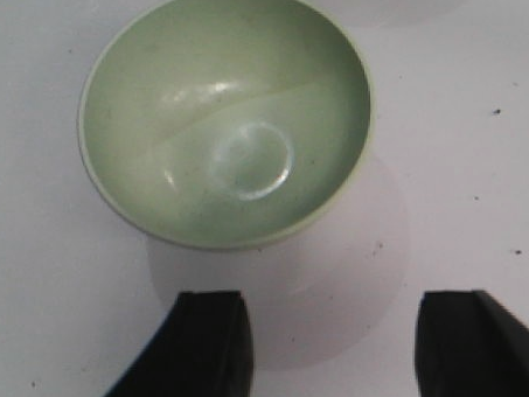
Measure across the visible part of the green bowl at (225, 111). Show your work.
Real span: about 13.4 cm
Edge pixels: (79, 118), (370, 118)
Apparent span = 370 - 79 = 291 px
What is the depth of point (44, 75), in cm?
33.8
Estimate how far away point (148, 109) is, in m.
0.314
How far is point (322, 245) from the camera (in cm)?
29.8
